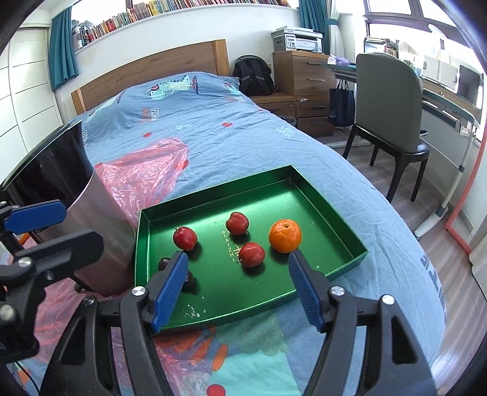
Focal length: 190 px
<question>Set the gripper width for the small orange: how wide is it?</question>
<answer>0.044 meters</answer>
